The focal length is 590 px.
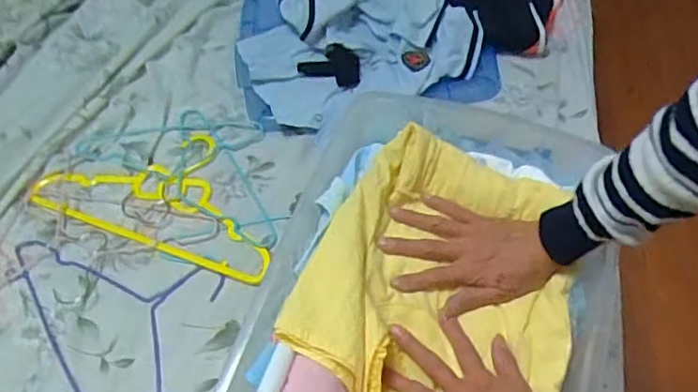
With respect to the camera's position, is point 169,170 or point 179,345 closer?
point 179,345

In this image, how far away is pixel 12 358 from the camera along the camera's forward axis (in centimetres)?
74.2

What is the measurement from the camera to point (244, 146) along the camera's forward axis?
0.927 metres

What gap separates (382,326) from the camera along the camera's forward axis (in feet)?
1.808

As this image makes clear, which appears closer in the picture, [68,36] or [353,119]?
[353,119]

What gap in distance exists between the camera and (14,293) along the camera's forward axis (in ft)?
2.607

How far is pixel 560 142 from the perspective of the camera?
666mm

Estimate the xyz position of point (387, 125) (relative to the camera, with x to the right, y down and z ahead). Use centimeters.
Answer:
(4.5, -8.3, 69.1)

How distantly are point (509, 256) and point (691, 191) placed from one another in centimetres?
18.0

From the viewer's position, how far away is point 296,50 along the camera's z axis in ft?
3.282

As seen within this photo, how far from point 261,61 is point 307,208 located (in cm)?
45.0

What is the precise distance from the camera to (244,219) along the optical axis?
0.857m

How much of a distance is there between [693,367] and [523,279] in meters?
1.171

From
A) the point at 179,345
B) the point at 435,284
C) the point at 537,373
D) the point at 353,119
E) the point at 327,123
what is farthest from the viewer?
the point at 327,123

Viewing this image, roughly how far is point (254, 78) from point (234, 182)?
19.0cm

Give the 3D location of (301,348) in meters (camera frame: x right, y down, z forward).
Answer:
(-0.042, 0.135, 0.525)

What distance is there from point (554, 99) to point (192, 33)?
2.067 feet

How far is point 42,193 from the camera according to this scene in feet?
2.916

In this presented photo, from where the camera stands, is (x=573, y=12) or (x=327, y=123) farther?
(x=573, y=12)

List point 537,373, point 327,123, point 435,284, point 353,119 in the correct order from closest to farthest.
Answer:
point 537,373, point 435,284, point 353,119, point 327,123

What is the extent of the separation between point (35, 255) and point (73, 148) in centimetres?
18.4

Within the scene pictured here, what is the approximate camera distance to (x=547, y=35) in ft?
3.446

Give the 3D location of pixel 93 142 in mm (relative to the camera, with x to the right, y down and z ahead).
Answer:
(-403, -85, 932)
